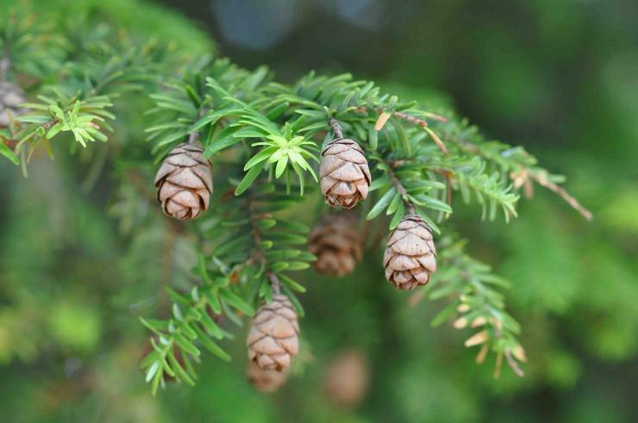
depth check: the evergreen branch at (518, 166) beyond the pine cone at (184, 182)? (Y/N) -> Y.
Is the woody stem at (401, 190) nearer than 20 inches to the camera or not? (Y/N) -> Y.
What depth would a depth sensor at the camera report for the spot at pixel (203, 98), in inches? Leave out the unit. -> 10.4
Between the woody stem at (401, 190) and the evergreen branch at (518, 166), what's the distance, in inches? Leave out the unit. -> 2.1
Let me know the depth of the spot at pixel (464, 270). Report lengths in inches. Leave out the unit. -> 10.7
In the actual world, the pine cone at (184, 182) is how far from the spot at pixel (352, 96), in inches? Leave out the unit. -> 1.9
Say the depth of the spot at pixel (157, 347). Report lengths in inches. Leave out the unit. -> 9.8
